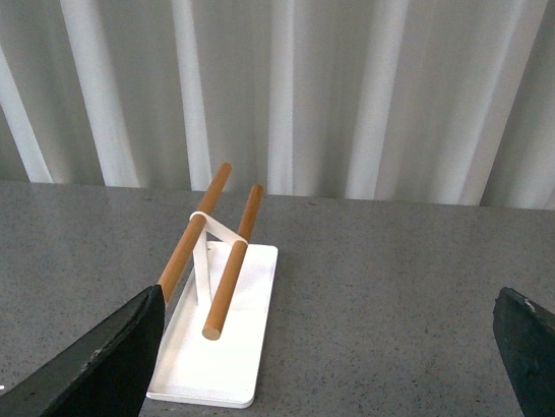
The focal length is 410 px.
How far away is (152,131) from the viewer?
709 mm

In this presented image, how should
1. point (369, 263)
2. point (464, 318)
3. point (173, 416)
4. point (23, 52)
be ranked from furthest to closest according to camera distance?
1. point (23, 52)
2. point (369, 263)
3. point (464, 318)
4. point (173, 416)

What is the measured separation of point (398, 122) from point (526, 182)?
267 millimetres

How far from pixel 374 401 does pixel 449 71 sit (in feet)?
1.626

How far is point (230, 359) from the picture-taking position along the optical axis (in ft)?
1.357

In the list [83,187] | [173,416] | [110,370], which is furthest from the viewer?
[83,187]

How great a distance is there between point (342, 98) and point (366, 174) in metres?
0.134

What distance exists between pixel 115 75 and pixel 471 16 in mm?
534

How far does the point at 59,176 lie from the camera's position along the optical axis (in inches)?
29.10

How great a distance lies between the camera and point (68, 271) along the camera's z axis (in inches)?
21.04

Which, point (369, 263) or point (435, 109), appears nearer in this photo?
point (369, 263)

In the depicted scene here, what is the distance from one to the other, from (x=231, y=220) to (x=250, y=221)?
218mm

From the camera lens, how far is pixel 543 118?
64.3cm

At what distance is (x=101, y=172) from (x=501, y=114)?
0.691m

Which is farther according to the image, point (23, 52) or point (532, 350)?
point (23, 52)

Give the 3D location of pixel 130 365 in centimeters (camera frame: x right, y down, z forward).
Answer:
(-3.0, 3.2, 8.2)

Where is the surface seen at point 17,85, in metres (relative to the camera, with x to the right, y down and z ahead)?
(-0.401, -0.189, 0.636)

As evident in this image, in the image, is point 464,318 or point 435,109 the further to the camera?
point 435,109

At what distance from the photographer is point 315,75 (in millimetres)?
614

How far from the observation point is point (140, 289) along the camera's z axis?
0.505m

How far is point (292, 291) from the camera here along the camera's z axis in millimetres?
508

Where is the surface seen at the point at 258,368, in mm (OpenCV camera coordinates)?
(-19, 161, 404)

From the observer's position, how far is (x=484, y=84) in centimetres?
60.5
